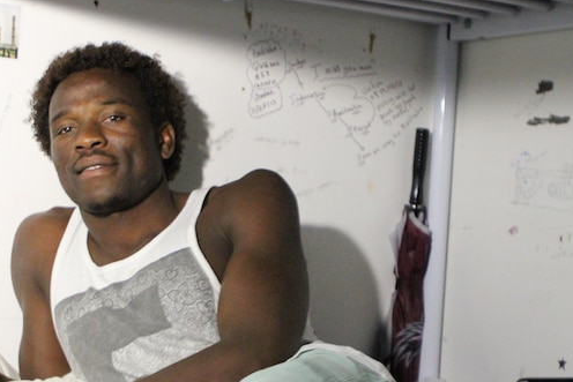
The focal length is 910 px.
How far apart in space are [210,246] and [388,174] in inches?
28.7

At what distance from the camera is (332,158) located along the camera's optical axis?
2.02m

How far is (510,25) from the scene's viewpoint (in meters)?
1.88

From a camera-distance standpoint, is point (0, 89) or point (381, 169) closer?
point (0, 89)

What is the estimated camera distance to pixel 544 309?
182 cm

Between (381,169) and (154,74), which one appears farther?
(381,169)

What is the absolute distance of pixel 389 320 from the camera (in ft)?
6.95

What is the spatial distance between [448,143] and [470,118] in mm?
76

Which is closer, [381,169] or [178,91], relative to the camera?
[178,91]

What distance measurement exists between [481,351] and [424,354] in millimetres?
155

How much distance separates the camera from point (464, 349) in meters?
2.02

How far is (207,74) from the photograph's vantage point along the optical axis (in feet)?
6.10

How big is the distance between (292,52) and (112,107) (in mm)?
542

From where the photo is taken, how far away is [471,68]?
2063mm

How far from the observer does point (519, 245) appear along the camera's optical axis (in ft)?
6.23

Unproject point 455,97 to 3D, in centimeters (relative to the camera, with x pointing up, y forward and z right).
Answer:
(22, 209, 39)

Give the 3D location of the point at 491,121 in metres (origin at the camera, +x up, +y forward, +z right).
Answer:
(0.15, 1.99, 0.45)

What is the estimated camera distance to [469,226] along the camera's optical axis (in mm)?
2032

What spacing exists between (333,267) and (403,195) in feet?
0.82

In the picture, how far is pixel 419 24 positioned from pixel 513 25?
0.96ft

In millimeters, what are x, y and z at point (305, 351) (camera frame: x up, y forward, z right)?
(-184, 1038, 22)
